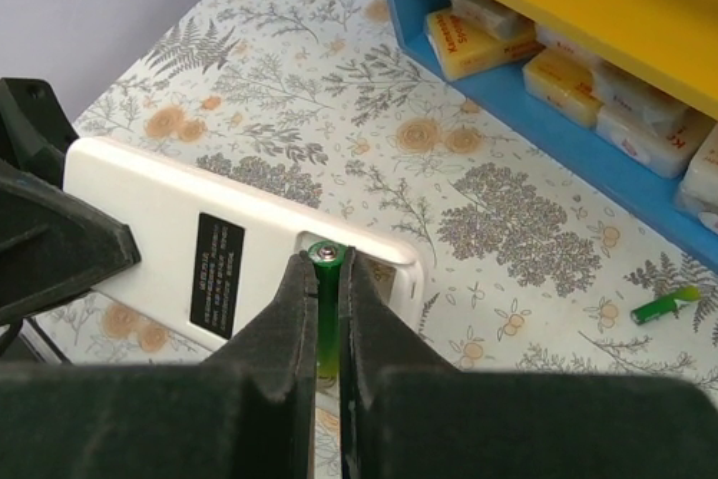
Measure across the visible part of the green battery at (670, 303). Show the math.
Actual size ≈ 4.6 cm
Opposite edges: (634, 320), (698, 291)
Size in the image = √((698 − 634)² + (320 − 291)²) = 70 px
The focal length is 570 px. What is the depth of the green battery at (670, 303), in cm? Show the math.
Distance = focal length × actual size ÷ size in the image = 570 × 4.6 ÷ 70 = 37.5 cm
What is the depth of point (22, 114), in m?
0.24
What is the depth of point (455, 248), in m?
0.43
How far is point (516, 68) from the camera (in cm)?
49.1
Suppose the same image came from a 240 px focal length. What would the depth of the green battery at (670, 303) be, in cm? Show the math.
Distance = focal length × actual size ÷ size in the image = 240 × 4.6 ÷ 70 = 15.8 cm
